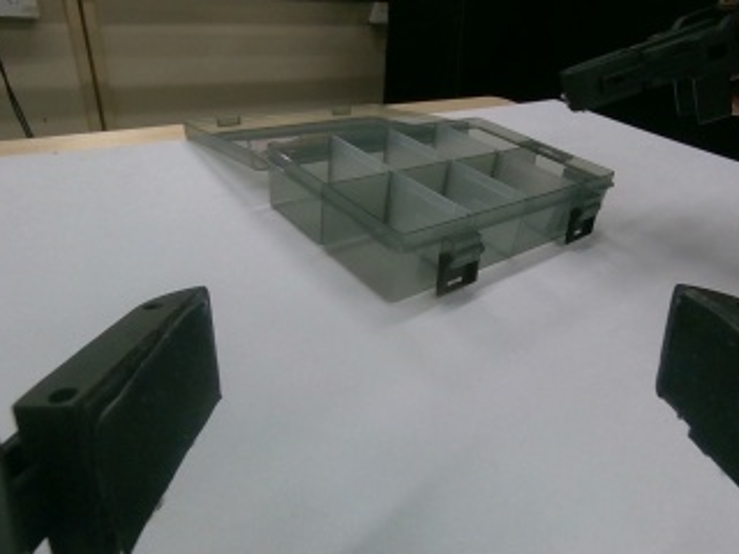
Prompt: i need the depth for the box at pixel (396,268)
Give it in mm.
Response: 241

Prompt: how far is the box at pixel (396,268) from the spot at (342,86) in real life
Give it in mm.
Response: 1781

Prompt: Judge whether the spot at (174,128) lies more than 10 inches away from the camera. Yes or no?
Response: Yes.

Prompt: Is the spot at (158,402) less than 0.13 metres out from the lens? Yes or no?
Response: Yes.

